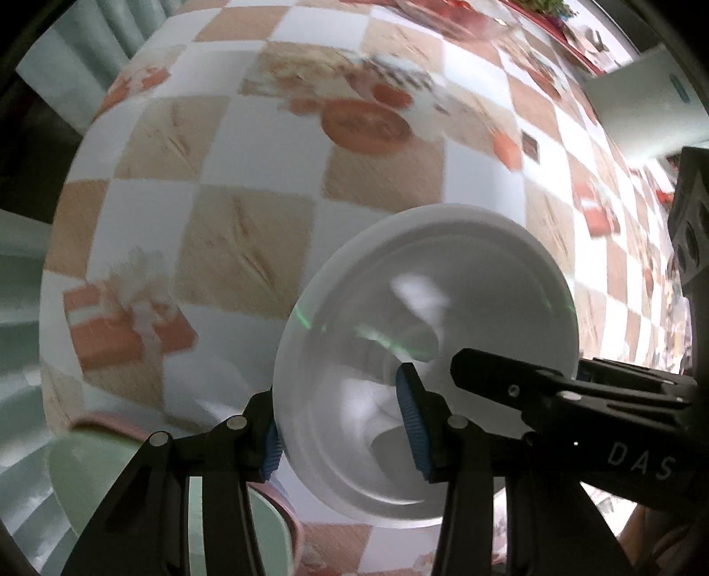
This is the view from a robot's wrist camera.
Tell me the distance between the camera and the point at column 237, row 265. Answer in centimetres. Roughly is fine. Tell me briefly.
Depth: 15 cm.
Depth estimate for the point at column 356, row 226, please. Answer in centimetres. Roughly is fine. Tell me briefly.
I'd say 16 cm.
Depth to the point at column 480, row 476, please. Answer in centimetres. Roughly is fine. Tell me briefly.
Maybe 6 cm.
